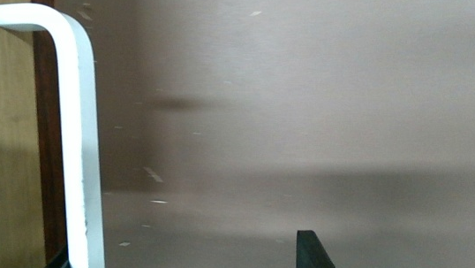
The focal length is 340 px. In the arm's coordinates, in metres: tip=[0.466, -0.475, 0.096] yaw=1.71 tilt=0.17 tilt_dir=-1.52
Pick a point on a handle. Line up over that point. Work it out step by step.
Handle: pixel (80, 162)
Going straight down, the gripper lands at: (228, 182)
Error right in the picture ≈ -0.026 m
Error up in the picture ≈ 0.050 m
Picture right, in the arm's axes = (cos(yaw), sin(yaw)) = (cos(1.71), sin(1.71)) = (-0.139, 0.990)
Picture up, in the arm's axes = (-sin(yaw), cos(yaw)) = (-0.990, -0.139)
Move = error right × picture right + error up × picture up = -0.026 × (-0.139, 0.990) + 0.050 × (-0.990, -0.139) = (-0.046, -0.033) m
Goal = tip + move = (0.466, -0.475) + (-0.046, -0.033) = (0.420, -0.508) m
Length of the move = √((-0.046)² + (-0.033)²) = 0.057 m
Lined up already (within 0.02 m)? 0.057 ≥ 0.02, so no
